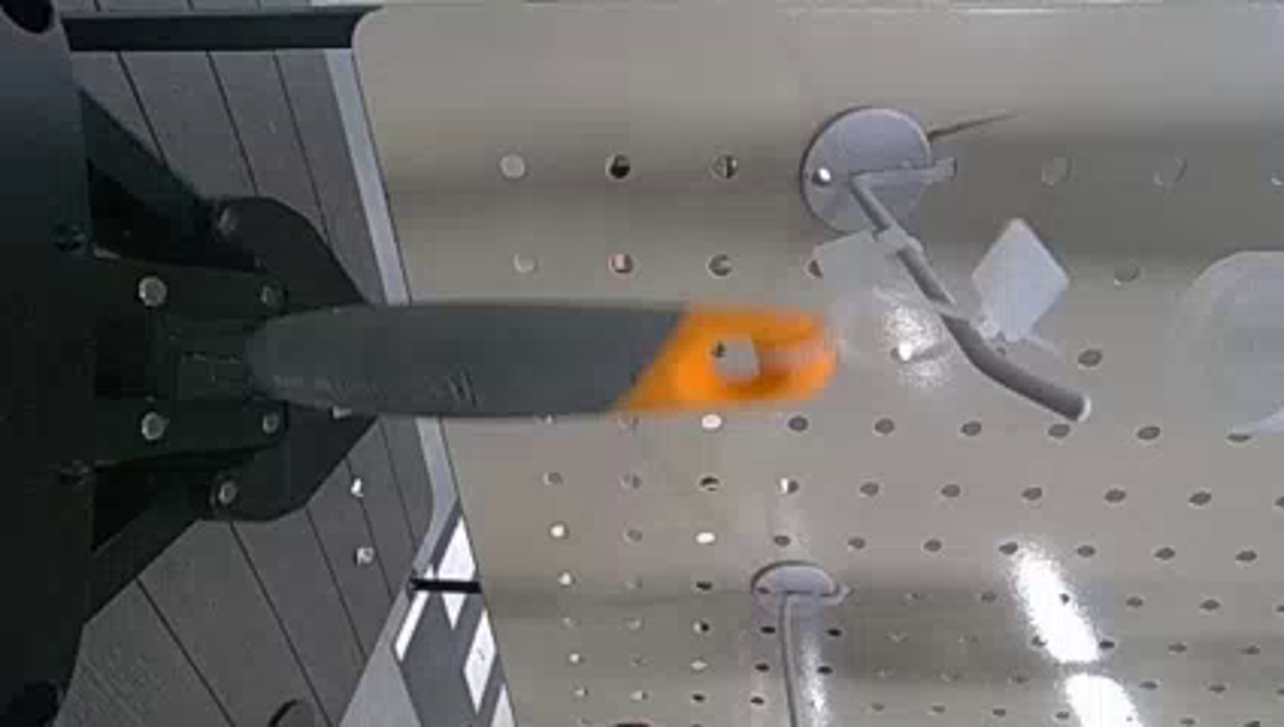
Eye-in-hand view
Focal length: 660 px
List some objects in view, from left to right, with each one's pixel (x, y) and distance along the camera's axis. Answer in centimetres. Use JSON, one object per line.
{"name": "metal pegboard hook", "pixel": [788, 589], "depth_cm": 27.0}
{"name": "metal pegboard hook", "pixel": [867, 168], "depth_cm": 17.3}
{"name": "white pegboard", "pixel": [1003, 561], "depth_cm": 25.5}

